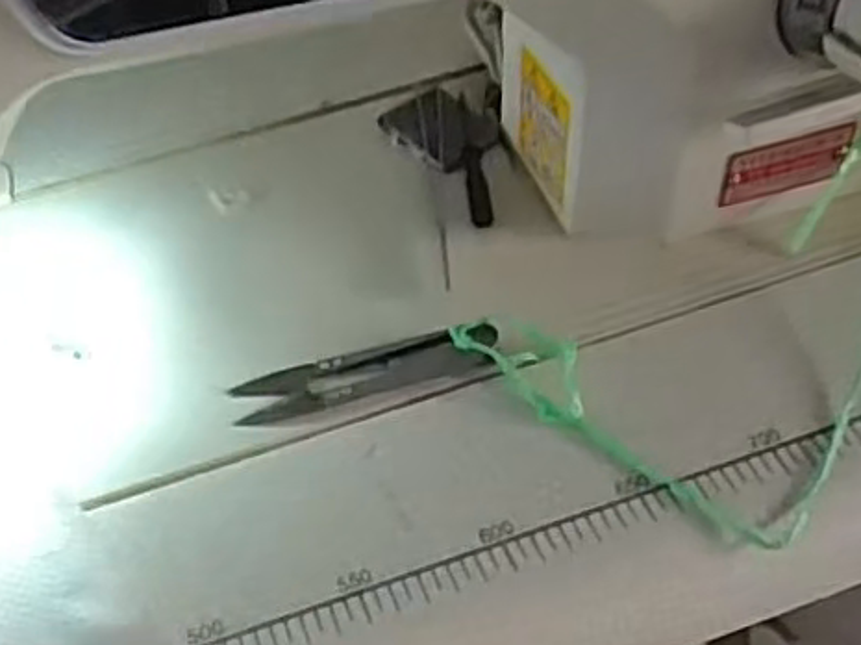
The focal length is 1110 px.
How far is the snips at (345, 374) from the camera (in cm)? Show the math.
Edges: (229, 396), (496, 327)
True size ≈ 10.2 cm
Size in pixels = √((496 − 229)² + (396 − 327)²) = 276 px
Depth = focal length × true size / size in pixels = 1110 × 10.2 / 276 = 41.0 cm
